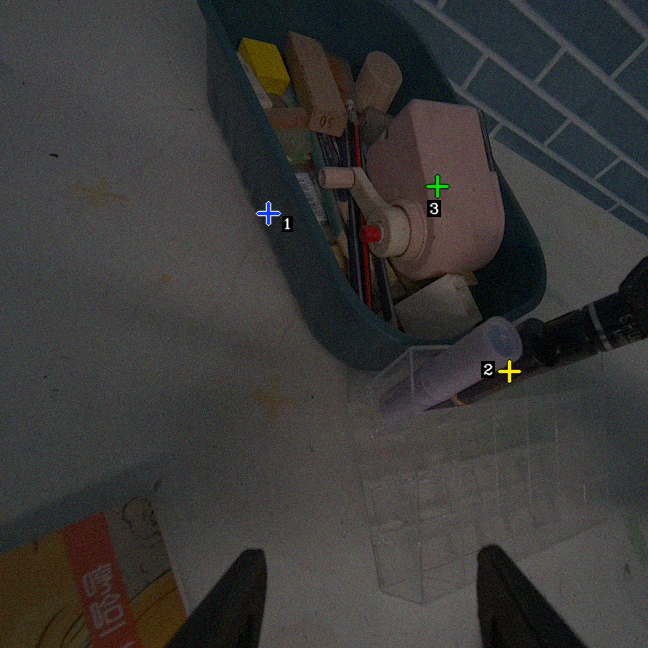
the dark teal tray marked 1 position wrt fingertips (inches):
left by 2.3; up by 2.3; forward by 5.9
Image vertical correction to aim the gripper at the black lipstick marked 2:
up
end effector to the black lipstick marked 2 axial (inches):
2.7
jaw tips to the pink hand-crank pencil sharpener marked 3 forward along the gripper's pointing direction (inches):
5.8
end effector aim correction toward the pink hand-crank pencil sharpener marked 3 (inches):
right by 1.4; up by 2.8
